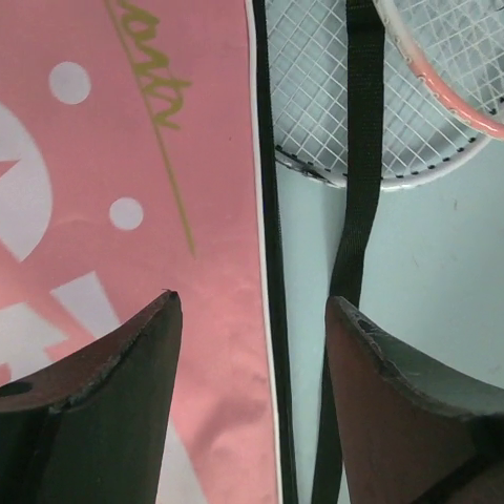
If the gripper moves 0.2 metres in the direction it points, is it still short of the pink cover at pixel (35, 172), or not? (Y/N)
Answer: N
How far is the pink cover laterally from where the fingertips are in m?
Answer: About 0.097 metres left, I think.
